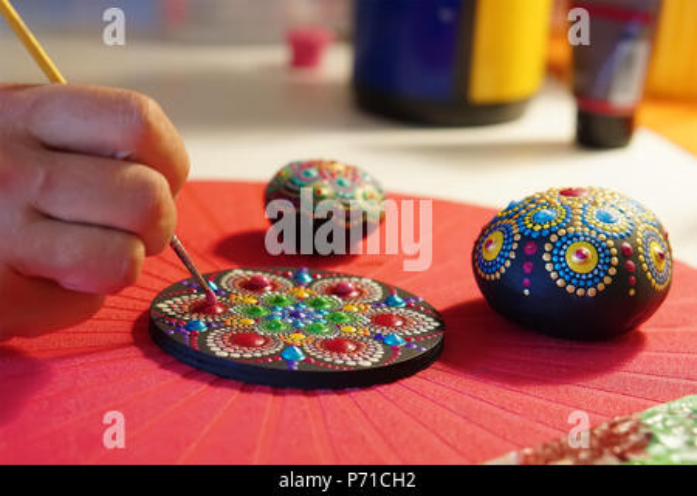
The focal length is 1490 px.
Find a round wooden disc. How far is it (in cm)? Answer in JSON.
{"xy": [299, 327], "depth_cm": 46.7}
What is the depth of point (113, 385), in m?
0.437
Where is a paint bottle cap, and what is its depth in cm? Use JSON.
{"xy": [603, 129], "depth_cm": 77.4}
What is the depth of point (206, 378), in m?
0.443
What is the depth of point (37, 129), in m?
0.417
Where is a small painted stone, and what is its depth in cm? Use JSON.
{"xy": [575, 262], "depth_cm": 46.7}
